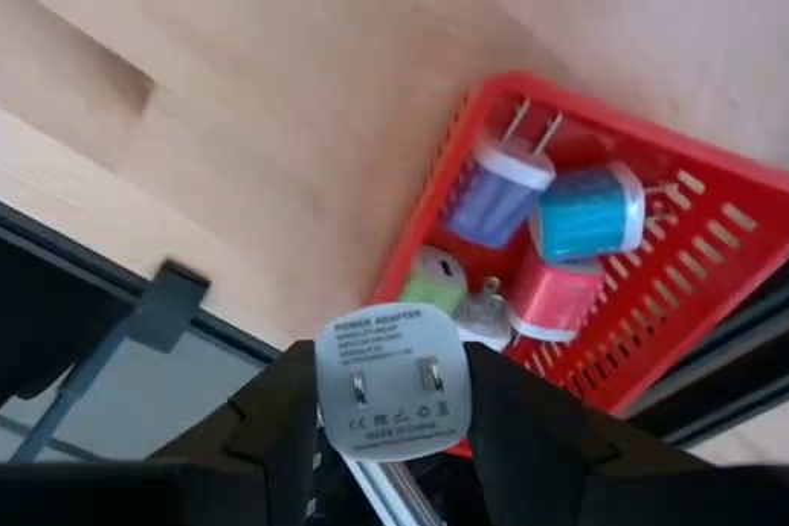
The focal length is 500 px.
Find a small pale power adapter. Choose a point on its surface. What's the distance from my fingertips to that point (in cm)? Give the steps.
Where the fingertips would meet: at (387, 361), depth ≈ 10.9 cm
Small pale power adapter: at (392, 380), depth ≈ 9.6 cm
Ahead = object depth - fingertip depth = 9.6 - 10.9 = -1.3 cm
Right of the fingertips ≈ 0.0 cm
Down from the fingertips ≈ 0.2 cm
Straight-line distance = √(ahead² + right² + down²) = √((-1.3)² + 0.0² + 0.2²) = 1.3 cm
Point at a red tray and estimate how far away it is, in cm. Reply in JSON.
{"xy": [704, 290], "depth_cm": 17.3}
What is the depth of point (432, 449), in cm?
9.3
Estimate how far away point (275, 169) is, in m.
0.205
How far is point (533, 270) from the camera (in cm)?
20.2
